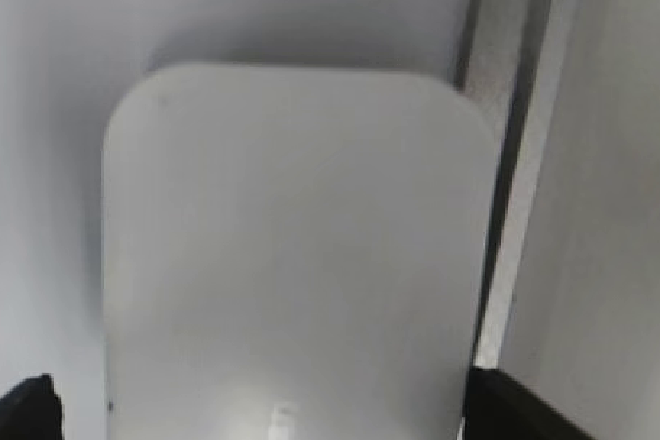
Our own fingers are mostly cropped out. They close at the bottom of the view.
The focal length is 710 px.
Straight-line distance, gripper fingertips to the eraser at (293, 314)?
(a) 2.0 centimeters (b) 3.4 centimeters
(a) 2.0 centimeters
